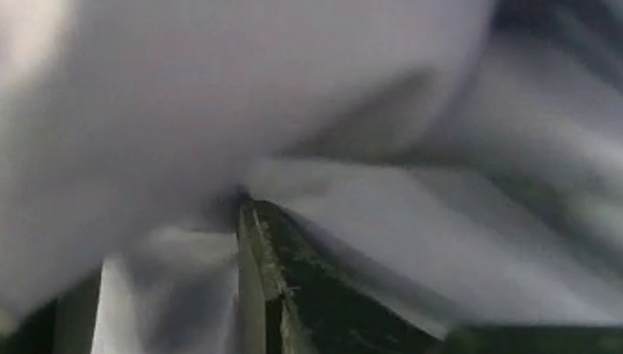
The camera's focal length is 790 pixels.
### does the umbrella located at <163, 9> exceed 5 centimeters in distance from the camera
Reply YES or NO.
YES

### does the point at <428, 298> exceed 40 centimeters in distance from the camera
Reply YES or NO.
NO

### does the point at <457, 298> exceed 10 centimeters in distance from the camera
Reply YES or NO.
YES

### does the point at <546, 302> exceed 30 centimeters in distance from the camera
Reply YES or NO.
NO

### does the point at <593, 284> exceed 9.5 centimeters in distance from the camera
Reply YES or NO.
YES

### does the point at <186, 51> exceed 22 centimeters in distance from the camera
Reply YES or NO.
NO

